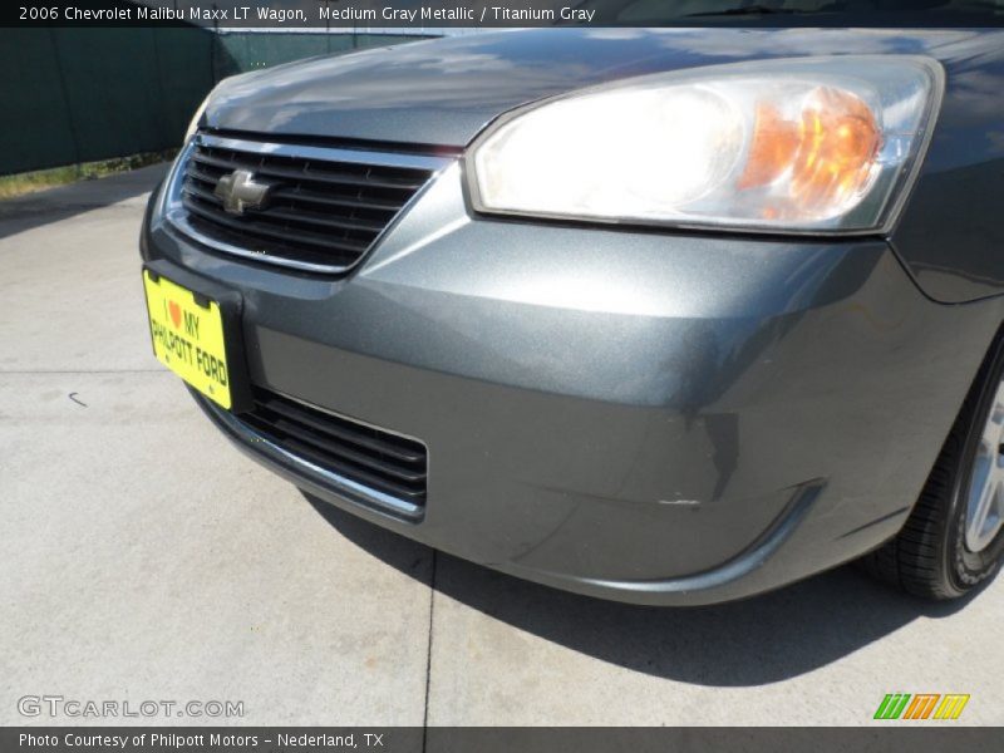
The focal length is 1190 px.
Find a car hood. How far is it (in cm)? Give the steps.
Pixel: (513, 73)
Edges: (206, 117), (978, 35)
Size in the image = sqrt((978 - 206)^2 + (117 - 35)^2) = 776 px
True size ≈ 91.1 cm
Depth = focal length * true size / size in the image = 1190 * 91.1 / 776 = 139.7 cm
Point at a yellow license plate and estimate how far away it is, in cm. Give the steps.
Pixel: (188, 336)
Edges: (148, 270), (229, 408)
Size in the image = sqrt((229 - 148)^2 + (408 - 270)^2) = 160 px
True size ≈ 20.0 cm
Depth = focal length * true size / size in the image = 1190 * 20.0 / 160 = 148.8 cm
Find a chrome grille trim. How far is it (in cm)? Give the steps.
Pixel: (305, 153)
Edges: (165, 206), (451, 161)
Size in the image = sqrt((451 - 165)^2 + (206 - 161)^2) = 290 px
True size ≈ 35.0 cm
Depth = focal length * true size / size in the image = 1190 * 35.0 / 290 = 143.6 cm
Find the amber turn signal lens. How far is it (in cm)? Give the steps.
Pixel: (815, 148)
Edges: (739, 178), (879, 129)
Size in the image = sqrt((879 - 739)^2 + (178 - 129)^2) = 148 px
True size ≈ 14.5 cm
Depth = focal length * true size / size in the image = 1190 * 14.5 / 148 = 116.6 cm
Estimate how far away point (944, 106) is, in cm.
120.4
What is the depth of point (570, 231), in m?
1.18
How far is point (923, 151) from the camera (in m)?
1.17
